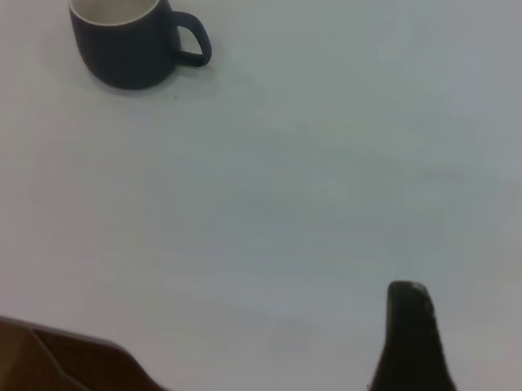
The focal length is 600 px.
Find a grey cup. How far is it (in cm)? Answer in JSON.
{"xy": [123, 28], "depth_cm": 51.7}
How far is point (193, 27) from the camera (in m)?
0.557
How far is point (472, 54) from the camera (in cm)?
62.2
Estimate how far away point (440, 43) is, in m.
0.630
